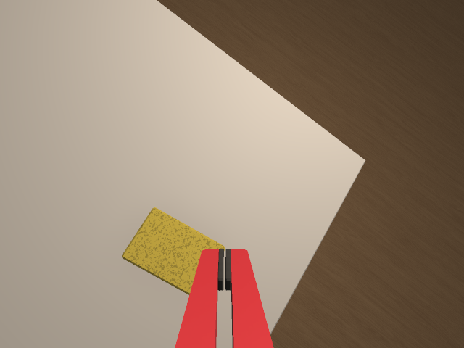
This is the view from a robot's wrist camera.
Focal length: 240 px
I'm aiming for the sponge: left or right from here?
left
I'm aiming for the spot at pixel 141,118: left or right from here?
left
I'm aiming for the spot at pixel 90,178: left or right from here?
left
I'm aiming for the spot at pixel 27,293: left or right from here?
left
